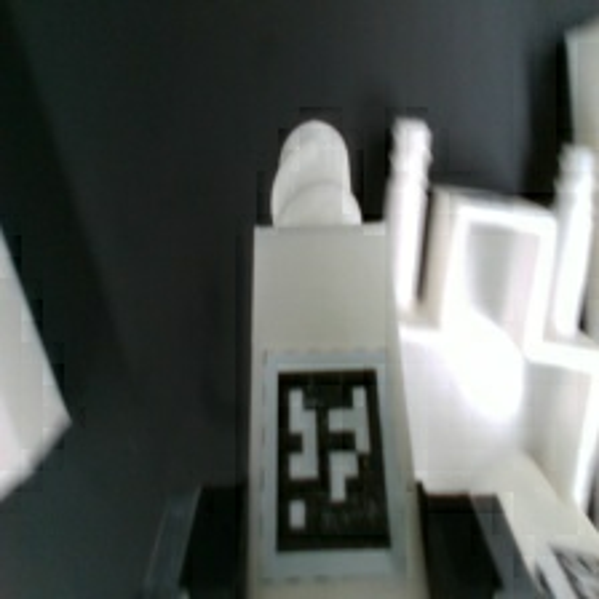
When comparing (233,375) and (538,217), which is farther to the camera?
(233,375)

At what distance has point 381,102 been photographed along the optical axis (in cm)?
18.7

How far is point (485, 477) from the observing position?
0.207 meters

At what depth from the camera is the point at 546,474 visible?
0.199 metres

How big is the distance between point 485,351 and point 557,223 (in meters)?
0.044

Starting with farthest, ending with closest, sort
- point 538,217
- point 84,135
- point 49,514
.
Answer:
point 49,514, point 84,135, point 538,217

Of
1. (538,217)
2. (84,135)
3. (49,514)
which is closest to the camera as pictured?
(538,217)

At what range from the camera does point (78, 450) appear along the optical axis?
207 mm

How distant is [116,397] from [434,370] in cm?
15.3

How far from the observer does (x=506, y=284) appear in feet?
0.636

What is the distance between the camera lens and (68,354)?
0.658 feet

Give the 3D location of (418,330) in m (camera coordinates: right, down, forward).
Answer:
(0.046, 0.008, 0.171)

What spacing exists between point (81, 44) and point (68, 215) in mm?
43

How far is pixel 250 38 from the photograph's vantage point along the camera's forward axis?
18.3cm

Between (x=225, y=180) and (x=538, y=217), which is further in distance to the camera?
(x=225, y=180)

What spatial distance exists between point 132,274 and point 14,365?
5.3 cm

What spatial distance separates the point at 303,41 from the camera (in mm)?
183

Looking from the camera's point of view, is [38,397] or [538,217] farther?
[38,397]

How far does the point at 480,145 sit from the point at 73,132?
18.0 cm

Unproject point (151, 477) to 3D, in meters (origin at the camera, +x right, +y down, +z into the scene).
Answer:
(-0.076, 0.051, 0.210)

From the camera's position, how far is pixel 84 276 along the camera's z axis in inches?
7.70

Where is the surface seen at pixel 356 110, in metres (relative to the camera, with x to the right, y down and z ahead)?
(0.024, -0.046, 0.187)

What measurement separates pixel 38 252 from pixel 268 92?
113mm
